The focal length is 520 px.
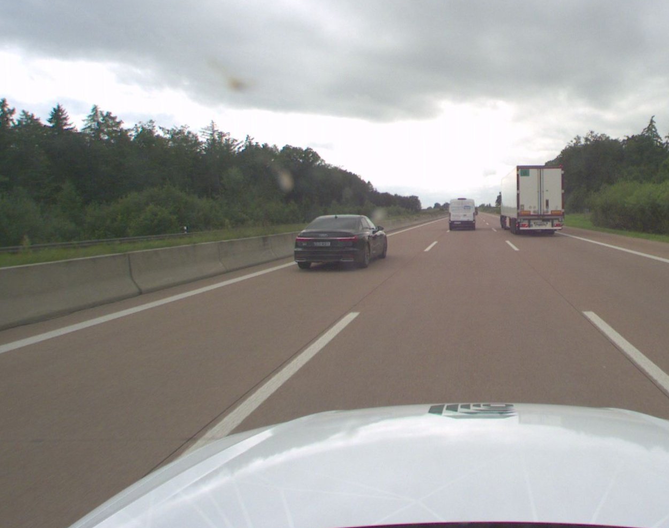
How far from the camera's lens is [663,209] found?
27363 mm

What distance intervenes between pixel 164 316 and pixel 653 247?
16588 mm

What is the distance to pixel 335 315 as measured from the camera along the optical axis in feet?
26.1

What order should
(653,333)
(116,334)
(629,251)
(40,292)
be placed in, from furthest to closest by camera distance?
(629,251), (40,292), (116,334), (653,333)

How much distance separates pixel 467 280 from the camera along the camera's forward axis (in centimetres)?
1104

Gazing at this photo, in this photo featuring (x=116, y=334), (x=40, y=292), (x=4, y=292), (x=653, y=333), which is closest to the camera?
(x=653, y=333)

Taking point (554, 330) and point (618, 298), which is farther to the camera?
point (618, 298)

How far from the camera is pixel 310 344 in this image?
6348mm

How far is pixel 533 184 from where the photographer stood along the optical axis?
25636 millimetres

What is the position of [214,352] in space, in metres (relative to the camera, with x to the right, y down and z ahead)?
(-1.20, 0.93, 6.35)

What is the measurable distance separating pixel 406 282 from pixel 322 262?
71.3 inches

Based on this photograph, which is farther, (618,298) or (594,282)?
(594,282)

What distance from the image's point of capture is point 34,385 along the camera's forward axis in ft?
18.5

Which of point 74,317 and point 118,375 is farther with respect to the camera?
point 74,317

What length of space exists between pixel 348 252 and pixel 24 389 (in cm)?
755

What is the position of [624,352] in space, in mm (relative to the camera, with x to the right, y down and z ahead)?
(2967, 935, 4931)

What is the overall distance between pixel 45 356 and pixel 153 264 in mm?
5280

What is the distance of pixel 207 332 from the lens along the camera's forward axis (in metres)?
7.56

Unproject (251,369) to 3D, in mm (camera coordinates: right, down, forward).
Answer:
(-726, 991, 5609)

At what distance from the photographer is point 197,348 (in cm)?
659

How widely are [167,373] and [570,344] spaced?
13.5ft

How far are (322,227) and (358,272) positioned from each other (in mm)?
2516

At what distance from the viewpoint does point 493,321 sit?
22.9ft
